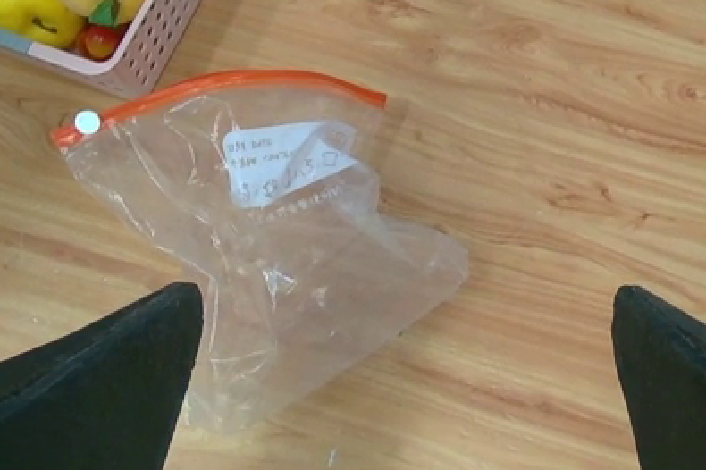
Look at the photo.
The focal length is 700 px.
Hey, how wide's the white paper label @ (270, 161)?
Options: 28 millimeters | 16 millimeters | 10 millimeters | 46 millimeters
46 millimeters
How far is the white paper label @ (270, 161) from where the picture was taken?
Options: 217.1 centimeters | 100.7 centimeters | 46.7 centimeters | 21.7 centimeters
46.7 centimeters
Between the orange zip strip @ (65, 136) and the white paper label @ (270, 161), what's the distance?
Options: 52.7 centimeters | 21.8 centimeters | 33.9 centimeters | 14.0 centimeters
14.0 centimeters
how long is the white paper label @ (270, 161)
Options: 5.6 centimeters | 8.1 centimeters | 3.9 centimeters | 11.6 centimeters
8.1 centimeters
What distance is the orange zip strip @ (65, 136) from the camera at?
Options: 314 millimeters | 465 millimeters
465 millimeters
